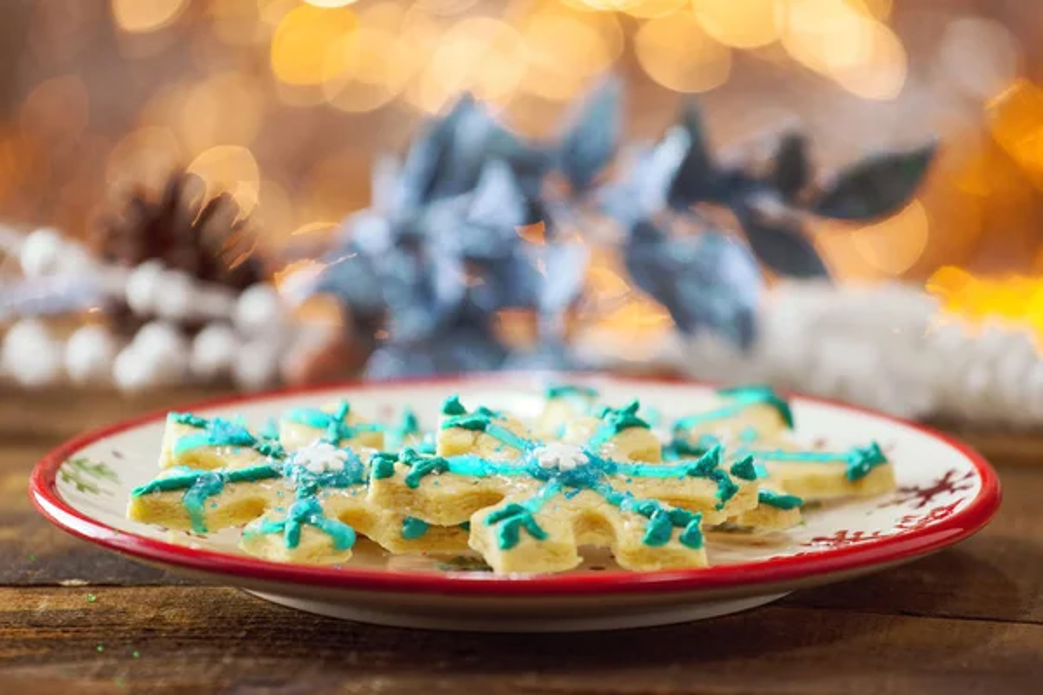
farther one between the cookie with blue icing @ column 560, row 496 and the pine cone: The pine cone.
depth reading for pixel column 1014, row 390: 59 cm.
depth to pixel column 435, row 343: 62 cm.
camera-to-decorative sprig distance: 61 cm.
pixel column 266, row 343 observed depth: 66 cm.
pixel column 842, row 308 distance from viewpoint: 62 cm.
